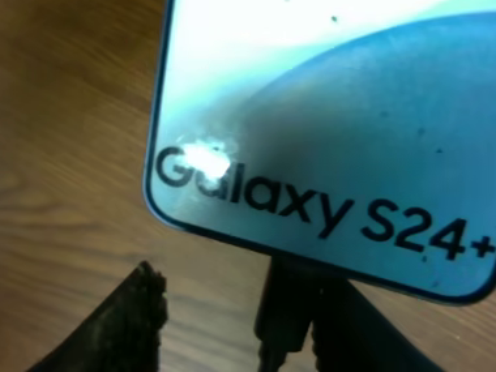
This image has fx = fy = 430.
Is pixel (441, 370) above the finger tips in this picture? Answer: no
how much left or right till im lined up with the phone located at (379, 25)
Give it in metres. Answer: right by 0.022 m
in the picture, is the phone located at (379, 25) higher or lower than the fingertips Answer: higher
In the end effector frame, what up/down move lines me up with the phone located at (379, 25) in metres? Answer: up by 0.058 m
